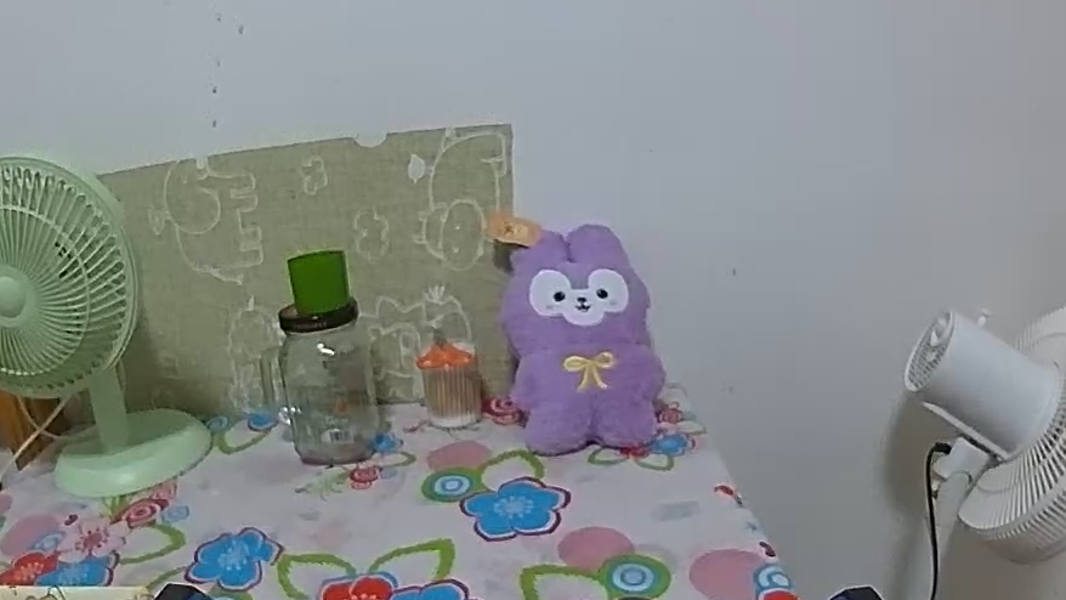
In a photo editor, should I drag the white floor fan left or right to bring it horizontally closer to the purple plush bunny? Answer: Left
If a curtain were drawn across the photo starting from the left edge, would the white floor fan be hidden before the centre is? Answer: No
